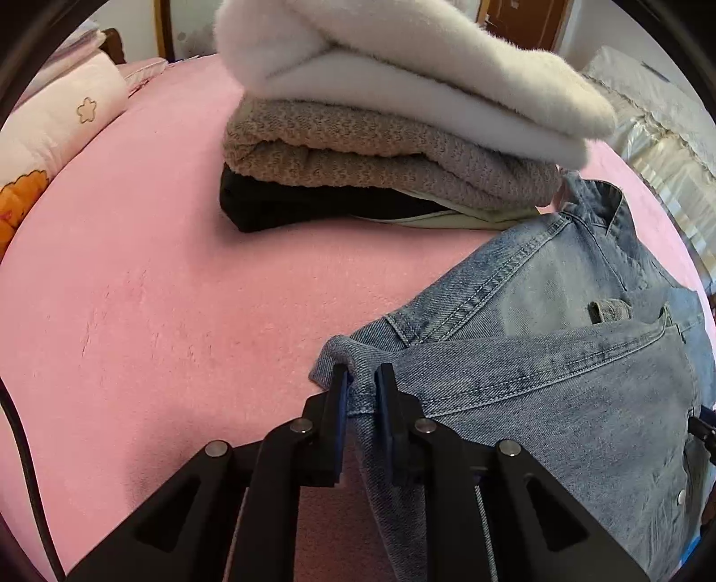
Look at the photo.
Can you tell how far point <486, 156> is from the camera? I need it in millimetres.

143 mm.

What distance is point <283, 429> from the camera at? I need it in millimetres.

73 mm.

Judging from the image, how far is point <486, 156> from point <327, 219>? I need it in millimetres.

113 mm.

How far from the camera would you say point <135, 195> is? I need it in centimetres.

18 cm.

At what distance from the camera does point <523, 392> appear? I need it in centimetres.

10 cm.

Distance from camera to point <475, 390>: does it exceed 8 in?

No.

